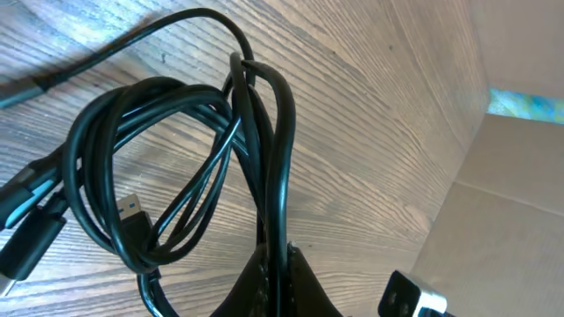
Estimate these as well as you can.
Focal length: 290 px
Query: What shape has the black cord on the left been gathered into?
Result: It has been wound into long, narrow oval loops.
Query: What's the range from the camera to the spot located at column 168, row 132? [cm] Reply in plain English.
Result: 22.9 cm.
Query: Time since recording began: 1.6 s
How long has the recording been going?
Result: It has been going for 1.6 seconds.
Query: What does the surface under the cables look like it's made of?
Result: It looks like wood, or something with a wood-grain finish.
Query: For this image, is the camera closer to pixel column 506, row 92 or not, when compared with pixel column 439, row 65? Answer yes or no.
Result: No.
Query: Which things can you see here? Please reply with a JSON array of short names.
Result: ["bundled black cable", "cable connectors", "wood-grain surface", "black gripper parts", "small blue-green patterned patch"]
